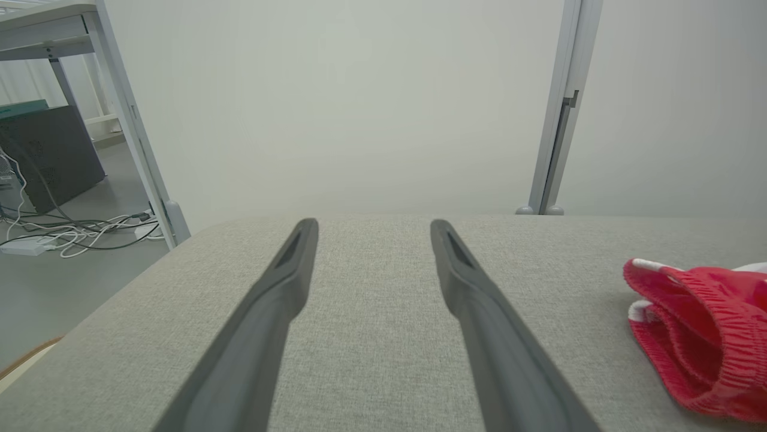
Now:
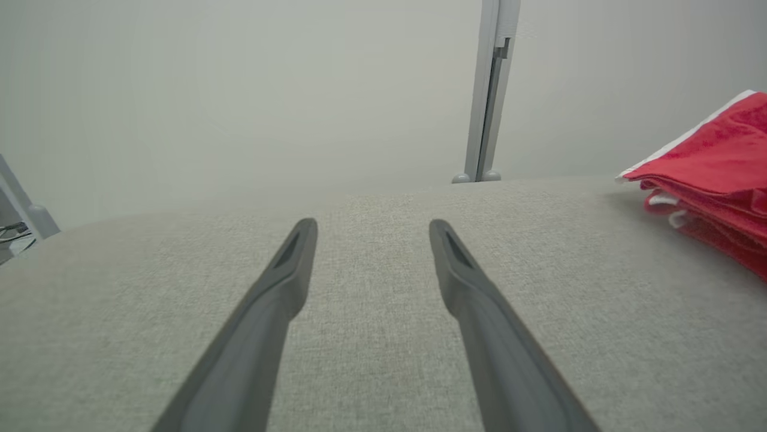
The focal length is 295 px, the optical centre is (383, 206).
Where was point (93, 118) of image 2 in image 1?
[231, 140]
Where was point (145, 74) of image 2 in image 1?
[276, 110]
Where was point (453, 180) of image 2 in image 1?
[517, 211]
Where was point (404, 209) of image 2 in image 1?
[481, 231]
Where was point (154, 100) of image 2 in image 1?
[279, 129]
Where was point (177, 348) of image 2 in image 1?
[340, 302]
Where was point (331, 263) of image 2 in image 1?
[431, 263]
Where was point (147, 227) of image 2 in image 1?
[290, 226]
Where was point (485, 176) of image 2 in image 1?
[548, 210]
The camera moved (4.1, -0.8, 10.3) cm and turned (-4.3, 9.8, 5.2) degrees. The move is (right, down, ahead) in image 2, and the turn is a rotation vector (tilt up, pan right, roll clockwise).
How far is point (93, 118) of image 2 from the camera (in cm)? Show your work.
Same point in image 1: (231, 140)
Lens distortion: too large to triangulate
Depth ≈ 53.2 cm
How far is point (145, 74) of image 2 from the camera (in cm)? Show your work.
Same point in image 1: (276, 110)
Lens distortion: too large to triangulate
Depth ≈ 50.2 cm
